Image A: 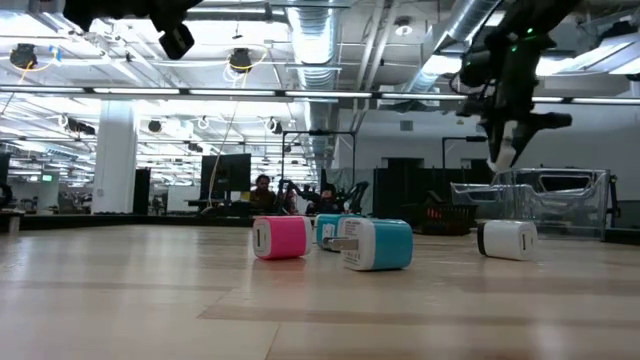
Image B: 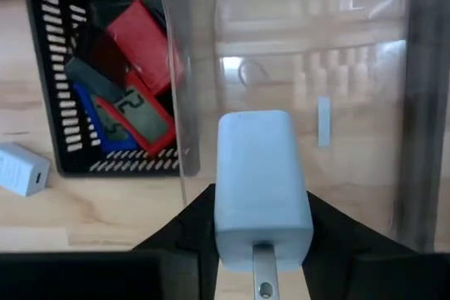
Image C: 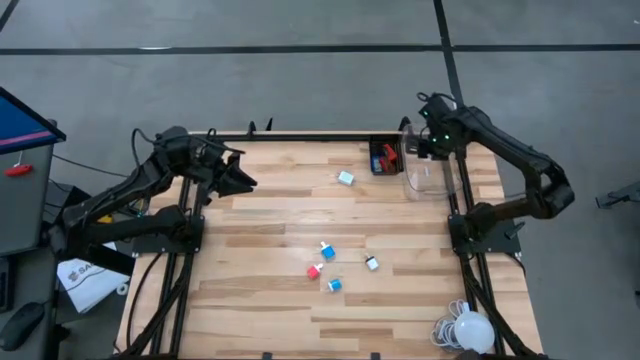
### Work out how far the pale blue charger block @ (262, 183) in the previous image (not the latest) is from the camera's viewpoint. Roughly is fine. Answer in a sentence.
The distance between the lens and the pale blue charger block @ (262, 183) in the previous image (not the latest) is 8 cm.

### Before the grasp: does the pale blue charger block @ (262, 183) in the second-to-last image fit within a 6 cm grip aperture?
yes

